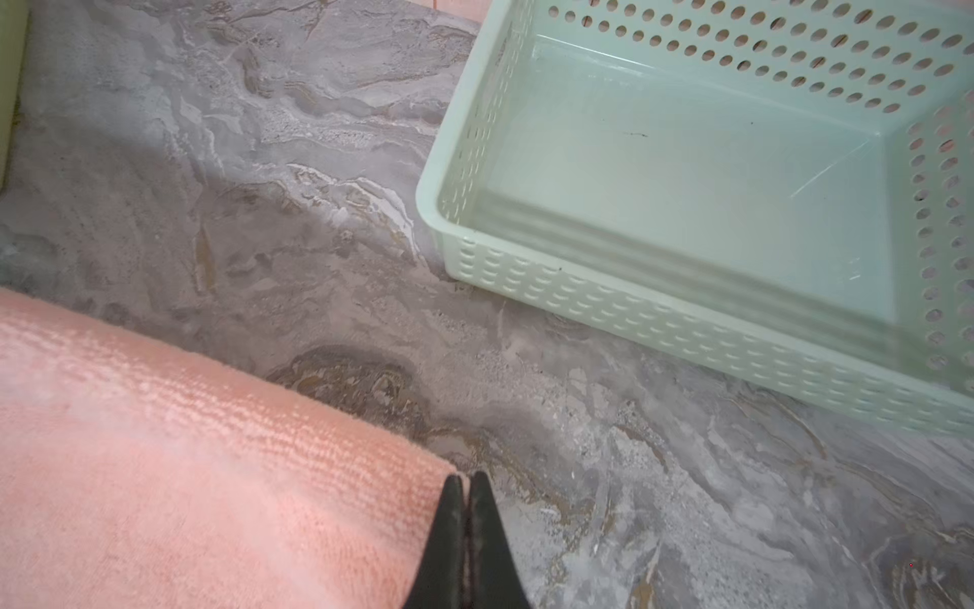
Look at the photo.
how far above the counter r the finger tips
4.8 inches
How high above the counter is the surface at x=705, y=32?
1.3 inches
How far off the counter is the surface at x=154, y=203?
0.0 inches
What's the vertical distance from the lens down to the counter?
8.9 inches
